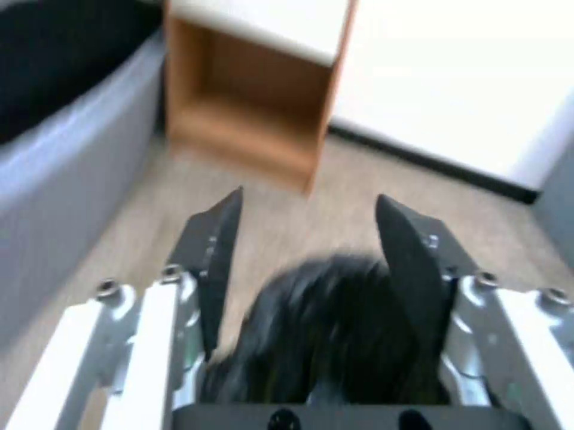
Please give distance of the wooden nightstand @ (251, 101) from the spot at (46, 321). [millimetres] About 663 millimeters
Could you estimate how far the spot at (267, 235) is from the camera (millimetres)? About 651 millimeters
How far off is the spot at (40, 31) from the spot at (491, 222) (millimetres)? About 1134 millimeters
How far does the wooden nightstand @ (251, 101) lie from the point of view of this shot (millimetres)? About 908 millimeters
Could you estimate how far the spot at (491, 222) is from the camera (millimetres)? About 921 millimeters
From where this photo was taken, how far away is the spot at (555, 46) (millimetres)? About 836 millimeters
